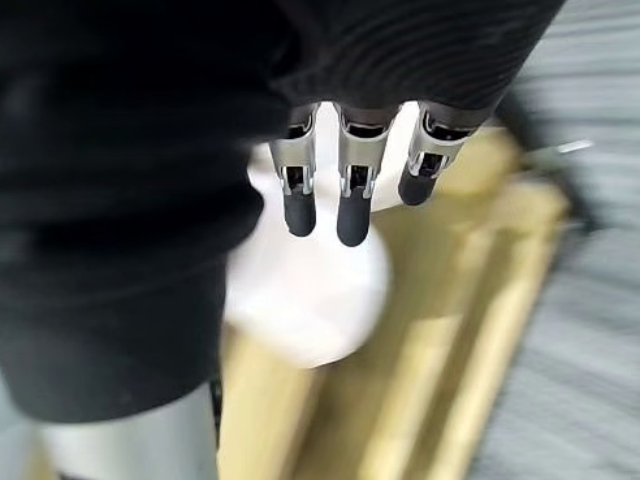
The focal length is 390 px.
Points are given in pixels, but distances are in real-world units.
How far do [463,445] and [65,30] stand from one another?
1.906 feet

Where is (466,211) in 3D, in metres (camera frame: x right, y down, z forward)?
(0.130, -0.025, 0.346)

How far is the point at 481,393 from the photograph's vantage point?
0.491m

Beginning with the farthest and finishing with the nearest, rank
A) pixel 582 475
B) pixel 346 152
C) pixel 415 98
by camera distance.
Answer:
pixel 582 475
pixel 346 152
pixel 415 98

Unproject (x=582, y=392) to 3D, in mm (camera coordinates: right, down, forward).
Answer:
(339, 197, 491)

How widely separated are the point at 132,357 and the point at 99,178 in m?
0.021

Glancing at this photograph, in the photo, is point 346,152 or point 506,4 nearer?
point 506,4

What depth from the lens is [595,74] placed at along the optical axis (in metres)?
0.536

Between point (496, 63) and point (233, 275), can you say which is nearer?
point (496, 63)

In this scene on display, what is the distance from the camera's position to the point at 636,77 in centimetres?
50.3

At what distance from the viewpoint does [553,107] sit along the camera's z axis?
0.568 m

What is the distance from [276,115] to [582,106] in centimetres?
63.3

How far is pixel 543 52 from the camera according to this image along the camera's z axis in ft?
1.934

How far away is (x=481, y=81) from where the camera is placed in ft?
0.244

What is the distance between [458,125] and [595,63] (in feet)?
1.944

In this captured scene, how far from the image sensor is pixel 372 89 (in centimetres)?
7.0

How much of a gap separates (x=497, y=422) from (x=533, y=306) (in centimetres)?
17.7

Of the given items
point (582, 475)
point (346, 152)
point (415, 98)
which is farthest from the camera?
point (582, 475)

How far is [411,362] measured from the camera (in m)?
0.364

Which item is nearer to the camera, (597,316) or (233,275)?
(233,275)

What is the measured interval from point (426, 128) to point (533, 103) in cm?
57.9

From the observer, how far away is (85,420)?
0.047 metres

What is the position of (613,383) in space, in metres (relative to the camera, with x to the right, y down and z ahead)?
(0.364, 0.178, 0.470)
